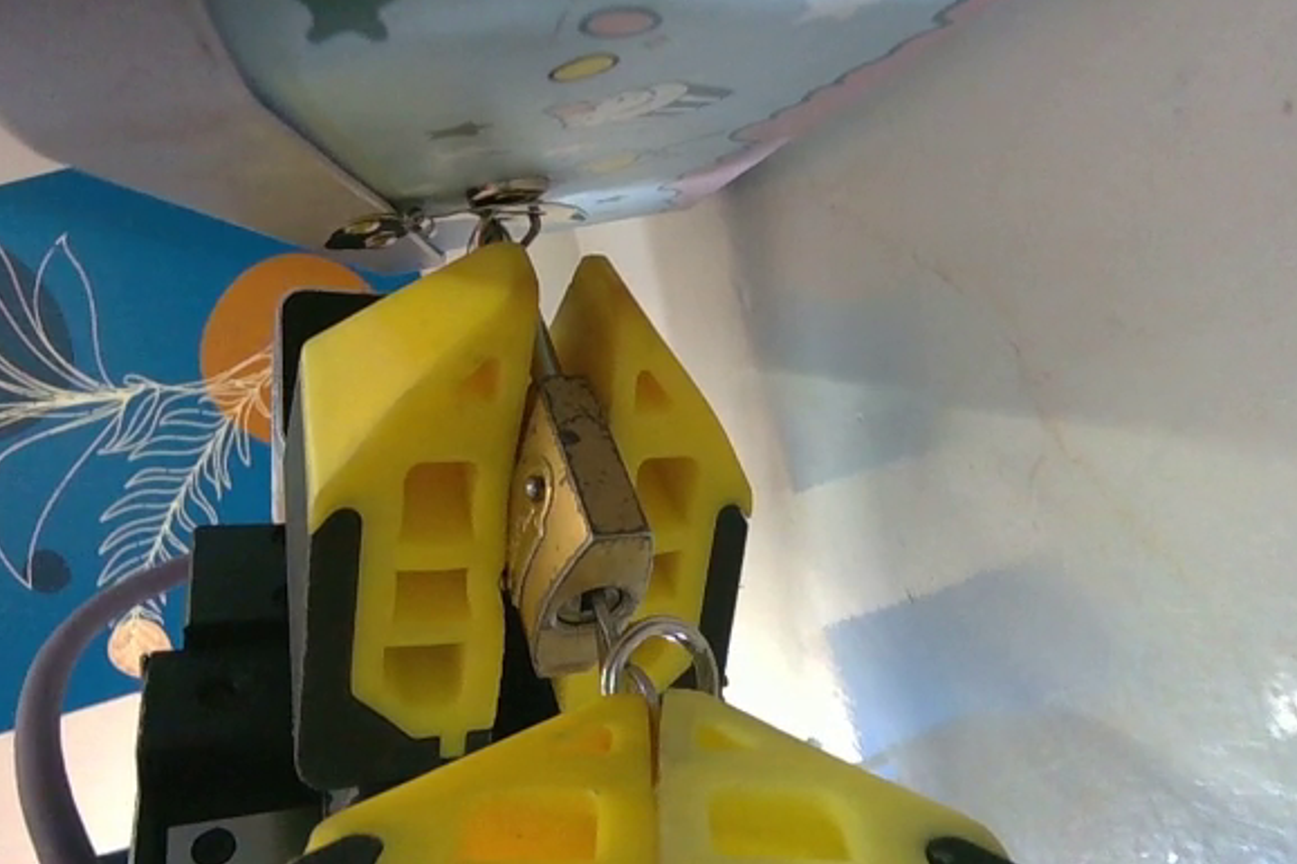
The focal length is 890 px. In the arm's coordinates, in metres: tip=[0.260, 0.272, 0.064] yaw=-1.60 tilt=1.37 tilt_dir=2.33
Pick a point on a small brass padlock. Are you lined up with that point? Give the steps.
Small brass padlock: pixel (575, 503)
Where the gripper would land if lowered straight down: (1118, 596)
Gap right in the picture ≈ -0.026 m
Gap up in the picture ≈ 0.005 m
Picture right, in the arm's axes = (cos(yaw), sin(yaw)) = (cos(-1.60), sin(-1.60)) = (-0.029, -1.000)
Picture up, in the arm's axes = (-sin(yaw), cos(yaw)) = (1.000, -0.029)
Move = gap right × picture right + gap up × picture up = -0.026 × (-0.029, -1.000) + 0.005 × (1.000, -0.029) = (0.006, 0.026) m
Goal = tip + move = (0.260, 0.272) + (0.006, 0.026) = (0.266, 0.298) m
Length of the move = √(0.006² + 0.026²) = 0.027 m
Lined up (within 0.02 m)? 0.027 ≥ 0.02, so no
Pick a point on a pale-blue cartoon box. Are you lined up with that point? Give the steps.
Pale-blue cartoon box: pixel (602, 21)
Where the gripper would land if lowered straight down: (1118, 596)
Gap right in the picture ≈ -0.052 m
Gap up in the picture ≈ 0.045 m
Picture right, in the arm's axes = (cos(yaw), sin(yaw)) = (cos(-1.60), sin(-1.60)) = (-0.029, -1.000)
Picture up, in the arm's axes = (-sin(yaw), cos(yaw)) = (1.000, -0.029)
Move = gap right × picture right + gap up × picture up = -0.052 × (-0.029, -1.000) + 0.045 × (1.000, -0.029) = (0.047, 0.051) m
Goal = tip + move = (0.260, 0.272) + (0.047, 0.051) = (0.307, 0.323) m
Length of the move = √(0.047² + 0.051²) = 0.069 m
Lined up (within 0.02 m)? 0.069 ≥ 0.02, so no
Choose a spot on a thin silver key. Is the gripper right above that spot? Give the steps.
Thin silver key: pixel (602, 616)
Where the gripper would land if lowered straight down: (1118, 596)
Gap right in the picture ≈ -0.016 m
Gap up in the picture ≈ -0.006 m
Picture right, in the arm's axes = (cos(yaw), sin(yaw)) = (cos(-1.60), sin(-1.60)) = (-0.029, -1.000)
Picture up, in the arm's axes = (-sin(yaw), cos(yaw)) = (1.000, -0.029)
Move = gap right × picture right + gap up × picture up = -0.016 × (-0.029, -1.000) + (-0.006) × (1.000, -0.029) = (-0.006, 0.016) m
Goal = tip + move = (0.260, 0.272) + (-0.006, 0.016) = (0.254, 0.288) m
Length of the move = √((-0.006)² + 0.016²) = 0.017 m
Lined up (within 0.02 m)? 0.017 < 0.02, so yes
